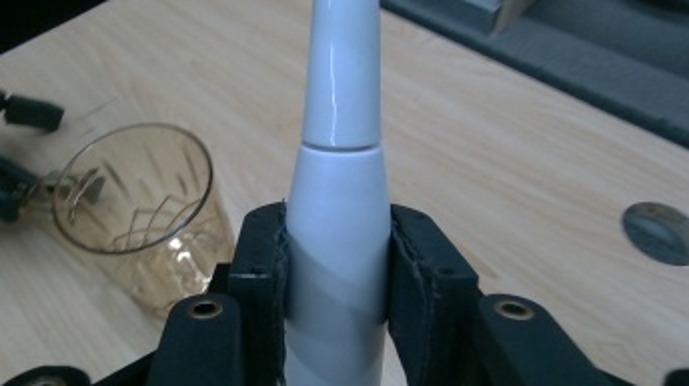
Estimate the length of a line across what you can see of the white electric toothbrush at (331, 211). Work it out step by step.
Real span ≈ 2.1 cm
Edge pixels: (287, 211), (389, 212)
Apparent span = √((389 - 287)² + (212 - 211)²) = 102 px
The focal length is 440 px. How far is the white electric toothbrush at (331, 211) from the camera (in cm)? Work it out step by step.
Depth = focal length × real span / apparent span = 440 × 2.1 / 102 = 9.1 cm
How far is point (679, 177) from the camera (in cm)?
31.0
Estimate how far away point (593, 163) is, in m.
0.322
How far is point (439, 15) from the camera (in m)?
1.405
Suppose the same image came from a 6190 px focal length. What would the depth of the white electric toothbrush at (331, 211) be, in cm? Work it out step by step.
Depth = focal length × real span / apparent span = 6190 × 2.1 / 102 = 127.4 cm
